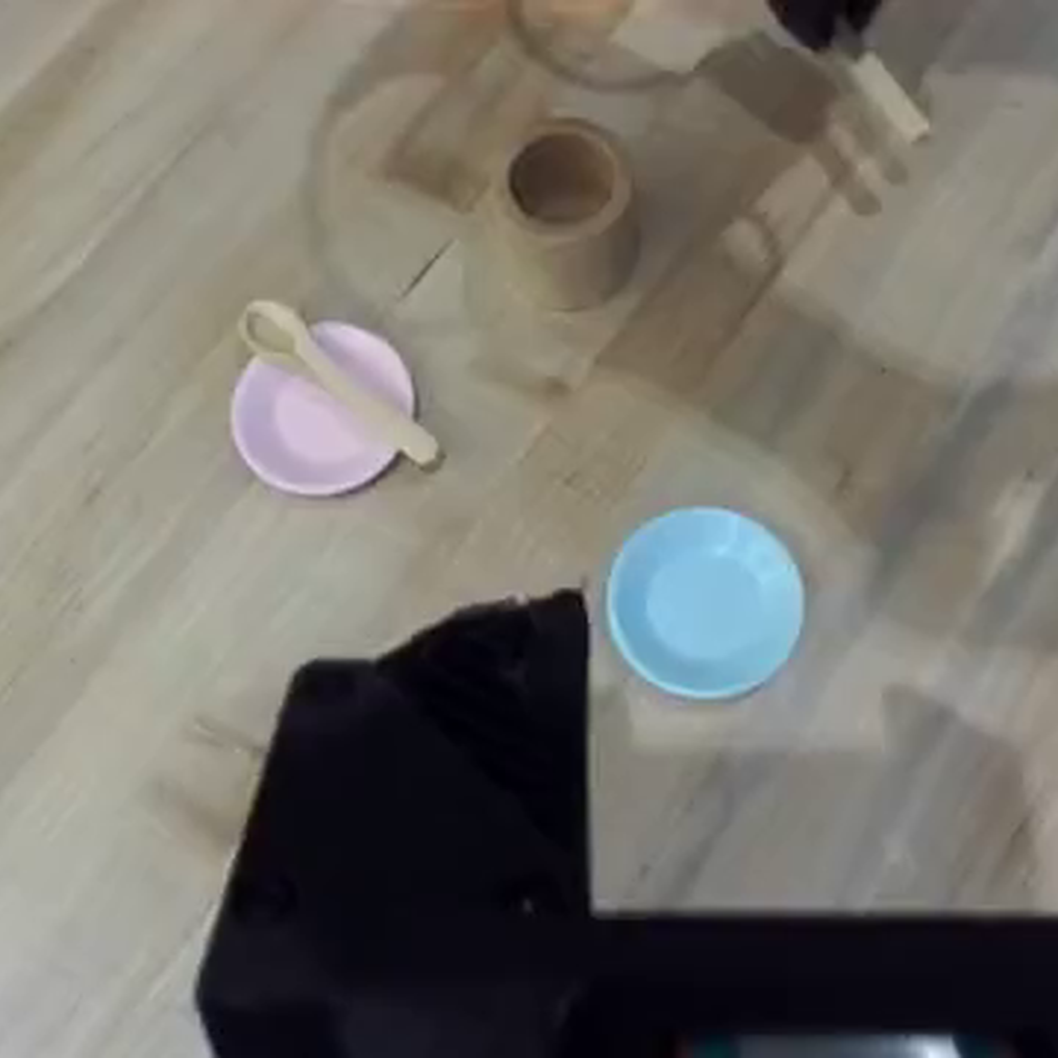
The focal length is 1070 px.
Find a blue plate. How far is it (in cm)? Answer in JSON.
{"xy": [706, 577], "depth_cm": 43.9}
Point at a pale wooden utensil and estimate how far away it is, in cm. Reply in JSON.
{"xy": [277, 336], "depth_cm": 46.8}
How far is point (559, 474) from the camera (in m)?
0.460
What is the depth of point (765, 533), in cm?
43.6
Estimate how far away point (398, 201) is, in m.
0.500
